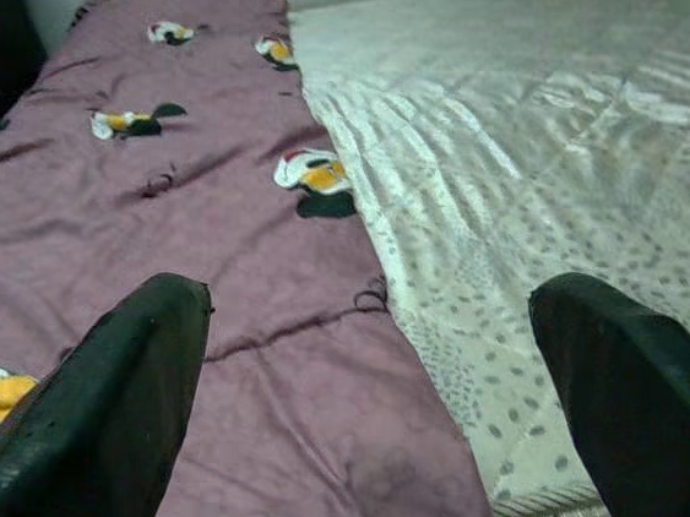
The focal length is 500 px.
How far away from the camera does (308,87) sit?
766 millimetres

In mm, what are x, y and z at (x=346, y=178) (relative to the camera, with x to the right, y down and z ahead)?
(1, -78, 490)

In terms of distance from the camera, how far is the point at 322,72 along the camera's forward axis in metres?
0.816

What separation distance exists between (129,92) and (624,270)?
71.6cm

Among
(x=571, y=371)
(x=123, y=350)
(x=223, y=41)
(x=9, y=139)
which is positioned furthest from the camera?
(x=223, y=41)

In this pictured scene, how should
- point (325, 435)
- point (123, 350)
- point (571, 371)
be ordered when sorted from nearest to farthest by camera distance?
point (123, 350) < point (571, 371) < point (325, 435)

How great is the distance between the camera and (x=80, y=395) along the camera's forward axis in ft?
0.193

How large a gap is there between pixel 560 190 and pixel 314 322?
27.5 cm

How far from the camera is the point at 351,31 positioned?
1027 mm

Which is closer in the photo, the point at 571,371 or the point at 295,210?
the point at 571,371

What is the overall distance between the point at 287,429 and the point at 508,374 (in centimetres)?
13.7

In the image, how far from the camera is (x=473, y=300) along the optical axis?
1.147ft

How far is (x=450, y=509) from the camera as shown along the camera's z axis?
20.6cm

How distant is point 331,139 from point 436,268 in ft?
0.845

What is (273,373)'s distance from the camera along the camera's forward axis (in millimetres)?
272

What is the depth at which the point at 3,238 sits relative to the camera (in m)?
0.443

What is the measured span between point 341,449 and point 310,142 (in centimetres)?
38.7

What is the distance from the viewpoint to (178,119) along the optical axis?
64.6cm

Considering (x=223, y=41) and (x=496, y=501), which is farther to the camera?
(x=223, y=41)

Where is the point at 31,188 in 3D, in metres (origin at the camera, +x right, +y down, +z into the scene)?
(-0.348, -0.078, 0.547)

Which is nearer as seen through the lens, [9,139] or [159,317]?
[159,317]

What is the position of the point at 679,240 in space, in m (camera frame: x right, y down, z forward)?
(0.248, -0.013, 0.374)

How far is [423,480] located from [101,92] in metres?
0.801
